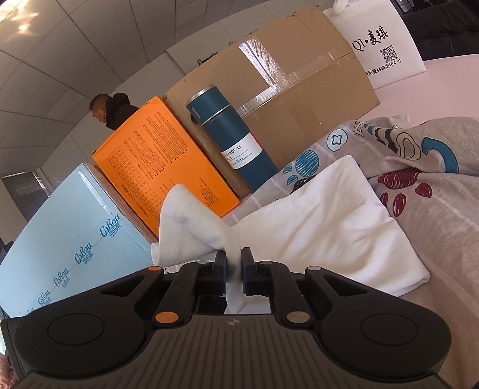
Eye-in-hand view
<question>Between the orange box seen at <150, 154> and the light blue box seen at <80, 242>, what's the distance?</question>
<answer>approximately 23.7 centimeters</answer>
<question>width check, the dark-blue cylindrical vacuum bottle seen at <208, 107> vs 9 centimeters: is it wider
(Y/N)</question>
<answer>N</answer>
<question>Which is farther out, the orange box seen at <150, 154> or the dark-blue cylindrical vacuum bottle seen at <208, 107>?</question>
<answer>the orange box</answer>
